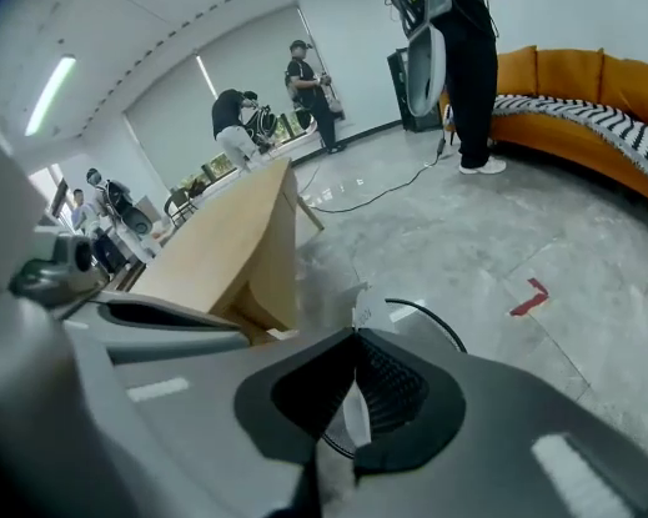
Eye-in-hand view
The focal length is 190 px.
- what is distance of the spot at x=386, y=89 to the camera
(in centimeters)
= 212.5
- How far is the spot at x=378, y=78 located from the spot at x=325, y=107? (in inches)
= 40.3
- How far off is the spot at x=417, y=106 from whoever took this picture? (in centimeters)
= 70.0
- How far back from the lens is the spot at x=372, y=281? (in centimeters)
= 65.9
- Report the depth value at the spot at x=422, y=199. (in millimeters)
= 846
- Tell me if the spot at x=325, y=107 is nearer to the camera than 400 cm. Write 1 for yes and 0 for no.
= 1
